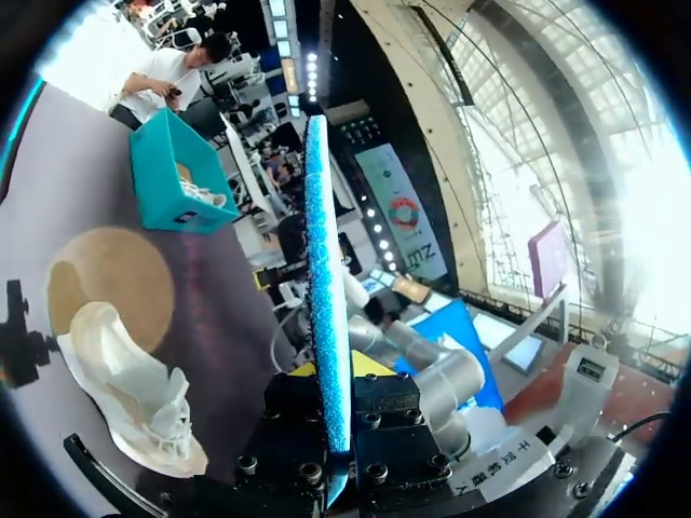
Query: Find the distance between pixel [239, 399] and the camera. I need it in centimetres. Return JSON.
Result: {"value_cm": 46}
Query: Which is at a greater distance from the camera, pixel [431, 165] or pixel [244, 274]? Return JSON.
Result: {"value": "pixel [431, 165]"}
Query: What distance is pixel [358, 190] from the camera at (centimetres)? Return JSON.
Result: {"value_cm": 626}
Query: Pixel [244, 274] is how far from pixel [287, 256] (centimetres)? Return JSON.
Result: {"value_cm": 64}
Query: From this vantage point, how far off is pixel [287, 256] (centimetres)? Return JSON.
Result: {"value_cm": 37}
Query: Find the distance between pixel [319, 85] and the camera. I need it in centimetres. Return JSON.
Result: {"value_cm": 522}
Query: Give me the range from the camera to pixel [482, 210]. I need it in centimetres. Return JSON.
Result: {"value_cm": 498}
